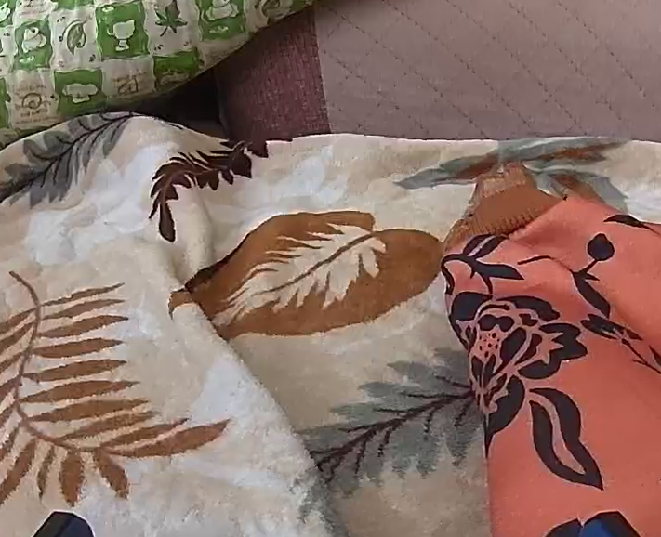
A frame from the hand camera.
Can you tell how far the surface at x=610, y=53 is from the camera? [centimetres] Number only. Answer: 43.7
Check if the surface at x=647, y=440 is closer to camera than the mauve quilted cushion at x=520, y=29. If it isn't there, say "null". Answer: Yes
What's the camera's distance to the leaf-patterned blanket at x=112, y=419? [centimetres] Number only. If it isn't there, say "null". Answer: 23.6
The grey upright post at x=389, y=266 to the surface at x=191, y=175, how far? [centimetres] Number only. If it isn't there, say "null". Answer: null
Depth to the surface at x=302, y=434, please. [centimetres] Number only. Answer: 22.3
